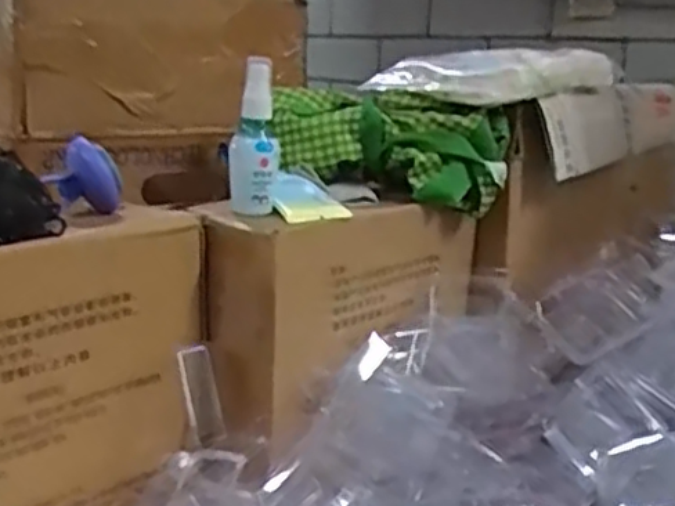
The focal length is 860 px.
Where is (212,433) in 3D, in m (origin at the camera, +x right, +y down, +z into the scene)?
(-0.090, 0.130, 0.618)

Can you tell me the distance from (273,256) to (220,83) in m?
0.354

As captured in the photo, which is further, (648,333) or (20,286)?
(648,333)

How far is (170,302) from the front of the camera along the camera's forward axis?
64.5 centimetres

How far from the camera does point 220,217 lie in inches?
27.14

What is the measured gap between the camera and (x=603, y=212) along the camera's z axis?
926 mm

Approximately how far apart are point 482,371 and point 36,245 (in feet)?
1.232

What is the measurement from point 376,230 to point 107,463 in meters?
0.286

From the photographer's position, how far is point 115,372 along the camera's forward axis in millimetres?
614

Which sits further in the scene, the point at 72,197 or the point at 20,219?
the point at 72,197

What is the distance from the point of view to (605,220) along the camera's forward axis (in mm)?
930

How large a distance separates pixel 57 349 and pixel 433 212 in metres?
0.364

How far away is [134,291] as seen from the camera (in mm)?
619

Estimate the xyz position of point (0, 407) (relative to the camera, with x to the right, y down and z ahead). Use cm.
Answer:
(-21.9, 10.1, 55.1)

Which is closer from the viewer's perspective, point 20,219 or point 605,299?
point 20,219

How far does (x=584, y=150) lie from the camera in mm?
833

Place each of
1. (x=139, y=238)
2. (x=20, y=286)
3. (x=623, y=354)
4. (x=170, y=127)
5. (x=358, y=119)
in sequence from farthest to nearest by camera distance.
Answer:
1. (x=170, y=127)
2. (x=358, y=119)
3. (x=623, y=354)
4. (x=139, y=238)
5. (x=20, y=286)

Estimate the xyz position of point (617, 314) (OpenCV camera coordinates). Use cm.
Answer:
(25.6, 5.6, 80.0)

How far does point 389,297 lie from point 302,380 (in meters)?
0.120

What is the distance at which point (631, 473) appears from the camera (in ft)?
2.138

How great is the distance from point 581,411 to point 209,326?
312mm

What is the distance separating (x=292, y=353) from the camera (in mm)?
660

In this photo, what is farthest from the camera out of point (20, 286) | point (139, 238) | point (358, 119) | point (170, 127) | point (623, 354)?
point (170, 127)
